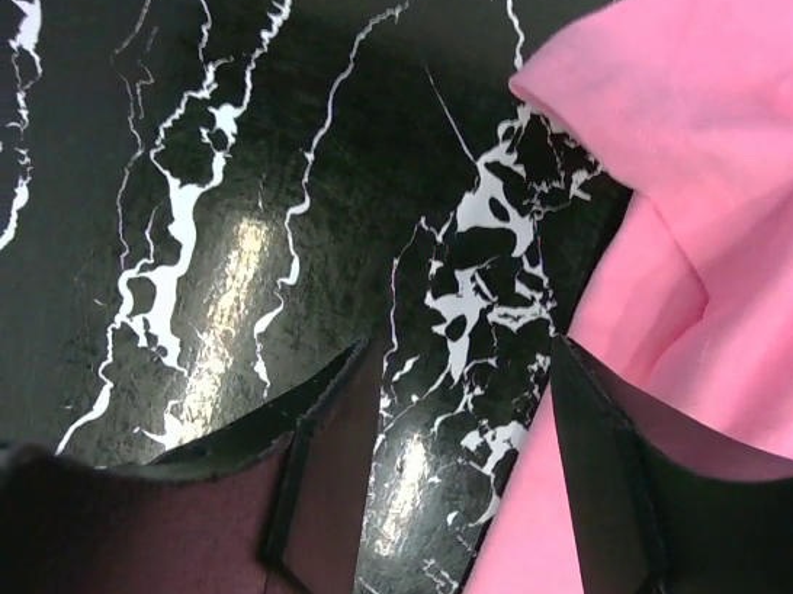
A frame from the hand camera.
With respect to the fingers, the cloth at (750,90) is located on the right.
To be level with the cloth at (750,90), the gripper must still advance 7.9 centimetres.
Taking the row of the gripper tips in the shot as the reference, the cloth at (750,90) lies above it.
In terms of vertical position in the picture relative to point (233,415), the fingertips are further up.
